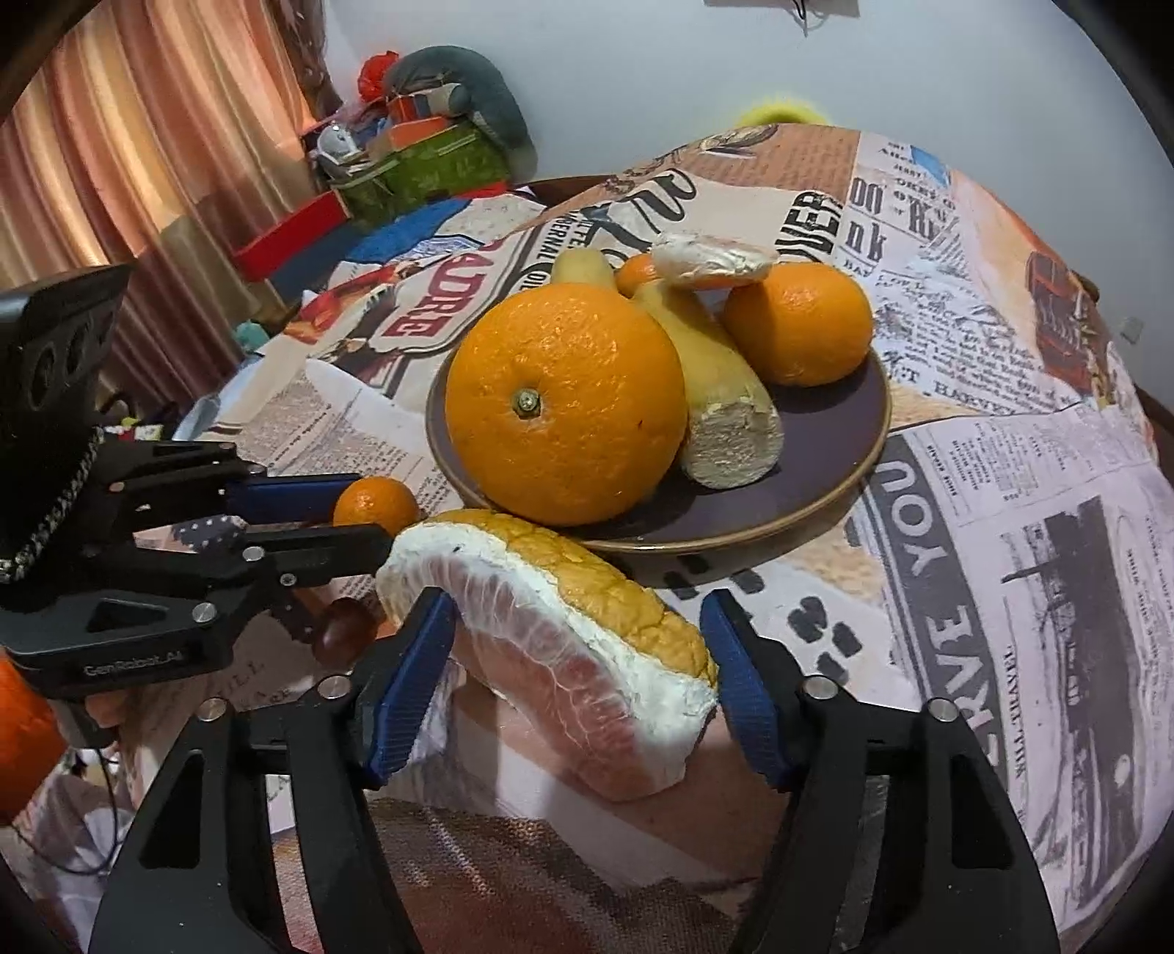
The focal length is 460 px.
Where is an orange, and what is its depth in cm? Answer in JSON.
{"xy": [564, 398], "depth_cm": 9.9}
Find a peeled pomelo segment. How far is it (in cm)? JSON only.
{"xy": [625, 720], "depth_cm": 8.5}
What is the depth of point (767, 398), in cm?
12.6
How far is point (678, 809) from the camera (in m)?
0.090
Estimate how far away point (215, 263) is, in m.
1.118
